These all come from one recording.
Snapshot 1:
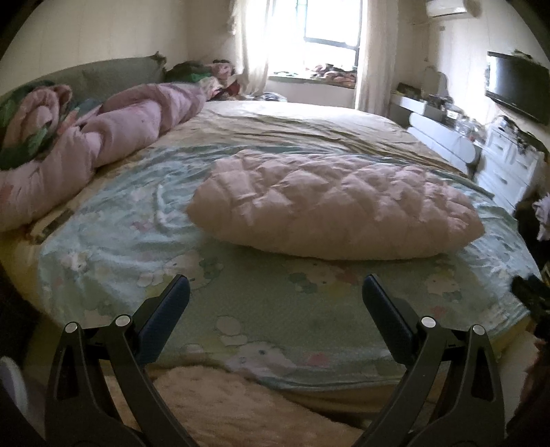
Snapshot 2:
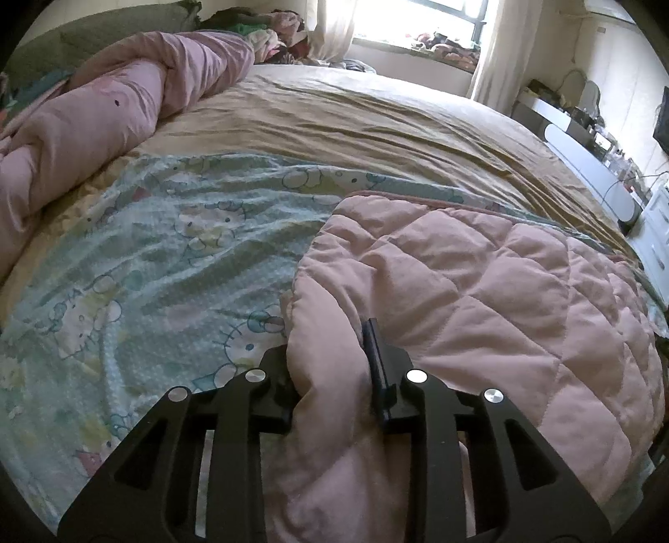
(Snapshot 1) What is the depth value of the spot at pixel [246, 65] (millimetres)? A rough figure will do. 2136 mm, roughly.
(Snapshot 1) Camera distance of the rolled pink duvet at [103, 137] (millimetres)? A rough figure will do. Depth: 550 mm.
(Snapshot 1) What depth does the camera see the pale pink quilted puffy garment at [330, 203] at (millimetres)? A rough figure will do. Estimated at 291 mm.
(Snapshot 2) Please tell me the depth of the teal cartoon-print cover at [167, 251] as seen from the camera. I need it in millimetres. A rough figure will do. That's 246 mm.
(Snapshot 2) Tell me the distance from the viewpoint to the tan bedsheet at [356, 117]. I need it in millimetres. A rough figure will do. Looks like 541 mm.
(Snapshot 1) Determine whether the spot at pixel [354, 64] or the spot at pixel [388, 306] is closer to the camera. The spot at pixel [388, 306] is nearer the lens.
